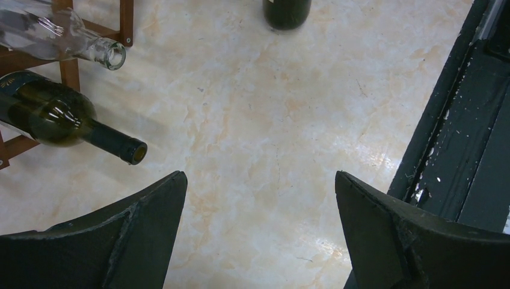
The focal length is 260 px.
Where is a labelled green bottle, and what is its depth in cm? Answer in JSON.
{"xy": [285, 12], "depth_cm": 37.6}
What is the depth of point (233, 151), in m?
0.378
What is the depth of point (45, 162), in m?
0.382
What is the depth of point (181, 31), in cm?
43.0
